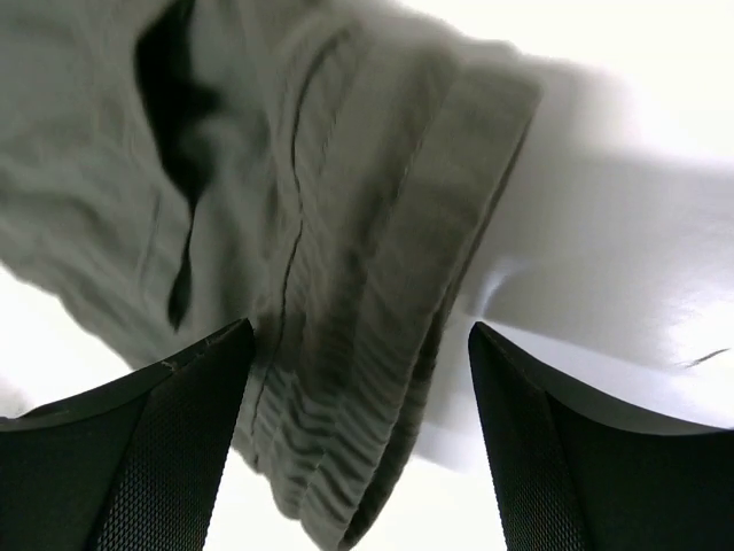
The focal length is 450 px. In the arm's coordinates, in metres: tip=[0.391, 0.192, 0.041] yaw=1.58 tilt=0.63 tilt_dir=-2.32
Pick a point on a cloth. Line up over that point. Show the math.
Cloth: at (279, 165)
Going straight down, the gripper lands at: (357, 330)
Offset right in the image ≈ -0.024 m
Offset up in the image ≈ 0.053 m
Image right, in the arm's axes = (cos(yaw), sin(yaw)) = (cos(1.58), sin(1.58)) = (-0.009, 1.000)
Image up, in the arm's axes = (-sin(yaw), cos(yaw)) = (-1.000, -0.009)
Move = offset right · image right + offset up · image up = -0.024 · (-0.009, 1.000) + 0.053 · (-1.000, -0.009) = (-0.053, -0.024) m
Target = tip + move = (0.391, 0.192) + (-0.053, -0.024) = (0.338, 0.168) m
Distance to move = √((-0.053)² + (-0.024)²) = 0.058 m
Lined up before the move (within 0.02 m)? 0.058 ≥ 0.02, so no
